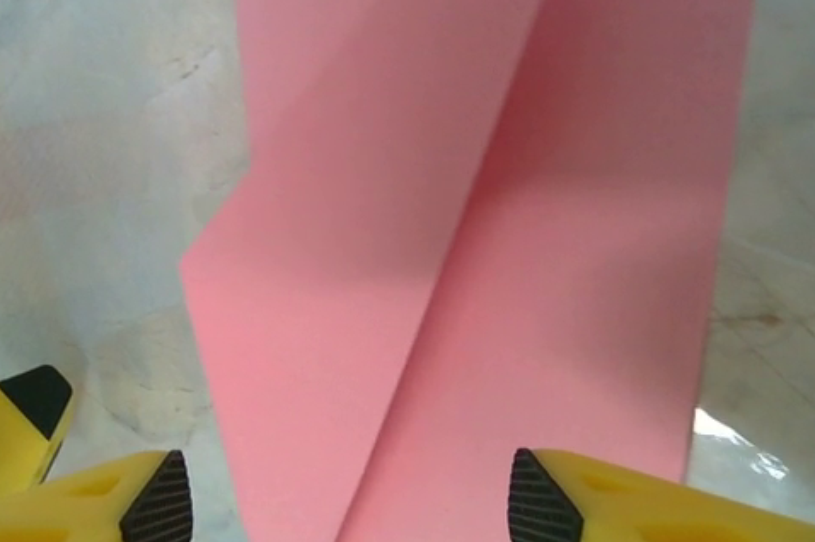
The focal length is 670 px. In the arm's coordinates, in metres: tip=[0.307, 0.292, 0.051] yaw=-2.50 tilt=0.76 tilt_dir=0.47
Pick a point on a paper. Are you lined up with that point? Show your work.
Paper: pixel (420, 309)
Spot straight below the gripper: (501, 368)
Gap right in the image ≈ -0.016 m
Gap up in the image ≈ 0.007 m
Image right, in the arm's axes = (cos(yaw), sin(yaw)) = (cos(-2.50), sin(-2.50)) = (-0.801, -0.598)
Image up, in the arm's axes = (-sin(yaw), cos(yaw)) = (0.598, -0.801)
Move = gap right × image right + gap up × image up = -0.016 × (-0.801, -0.598) + 0.007 × (0.598, -0.801) = (0.017, 0.004) m
New position = tip + move = (0.307, 0.292) + (0.017, 0.004) = (0.324, 0.296) m
Length of the move = √(0.017² + 0.004²) = 0.017 m
Lined up (within 0.02 m)? 0.017 < 0.02, so yes
